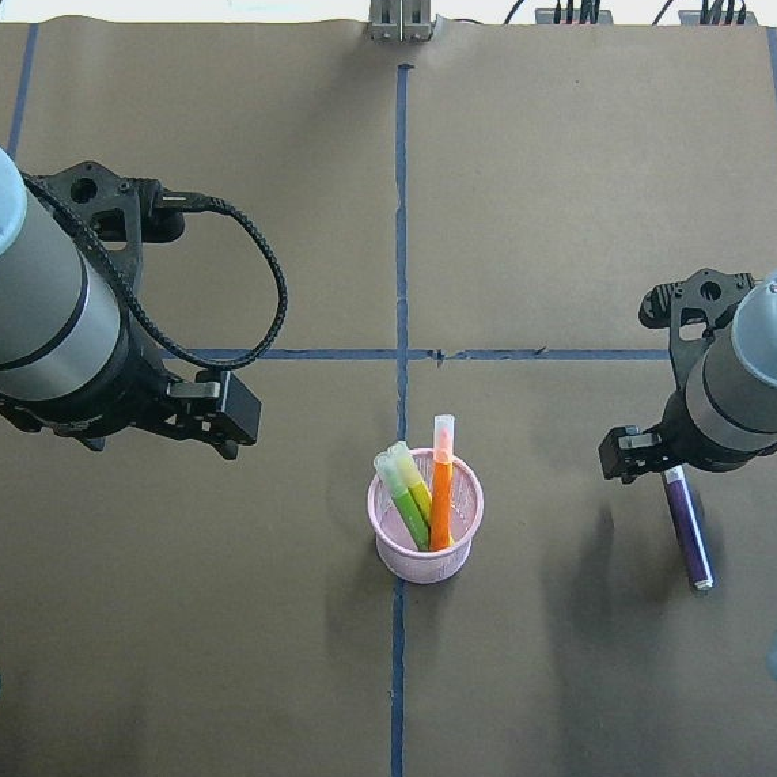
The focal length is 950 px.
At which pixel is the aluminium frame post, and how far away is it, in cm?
(400, 10), 99.2 cm
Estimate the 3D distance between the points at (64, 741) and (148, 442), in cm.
26.6
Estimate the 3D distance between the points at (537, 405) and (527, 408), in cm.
0.9
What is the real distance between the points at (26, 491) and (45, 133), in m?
0.387
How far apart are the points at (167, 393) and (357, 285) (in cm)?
42.6
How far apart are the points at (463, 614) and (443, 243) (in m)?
0.371
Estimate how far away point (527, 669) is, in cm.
79.5
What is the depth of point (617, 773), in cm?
76.6
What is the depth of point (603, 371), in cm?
89.5
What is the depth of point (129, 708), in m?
0.783
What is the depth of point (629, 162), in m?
0.977
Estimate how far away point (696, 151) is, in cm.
98.5
